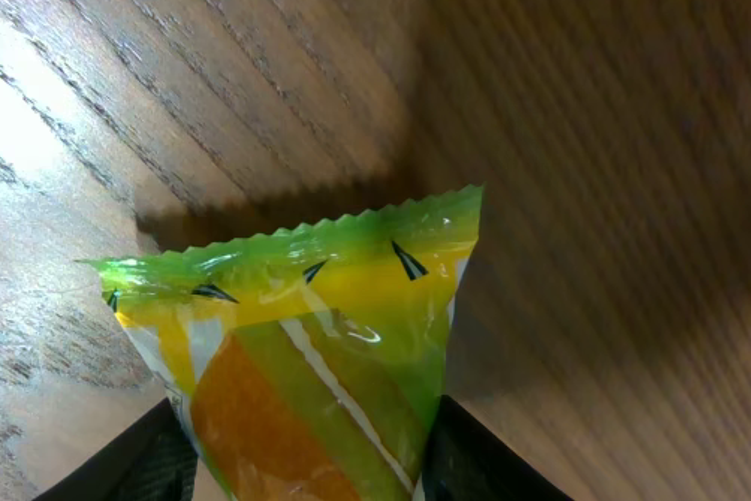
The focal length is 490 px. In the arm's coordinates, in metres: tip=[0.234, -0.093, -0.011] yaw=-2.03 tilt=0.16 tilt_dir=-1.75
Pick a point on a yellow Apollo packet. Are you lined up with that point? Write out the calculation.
Yellow Apollo packet: at (287, 323)
Going straight down, the gripper lands at: (300, 418)
Gap right in the image ≈ -0.004 m
Gap up in the image ≈ 0.030 m
Image right, in the arm's axes = (cos(yaw), sin(yaw)) = (cos(-2.03), sin(-2.03)) = (-0.443, -0.896)
Image up, in the arm's axes = (-sin(yaw), cos(yaw)) = (0.896, -0.443)
Move = gap right * image right + gap up * image up = -0.004 * (-0.443, -0.896) + 0.030 * (0.896, -0.443) = (0.029, -0.010) m
Goal = tip + move = (0.234, -0.093) + (0.029, -0.010) = (0.263, -0.103) m
Length of the move = sqrt(0.029^2 + (-0.010)^2) = 0.031 m
Lined up (within 0.02 m)? 0.031 >= 0.02, so no
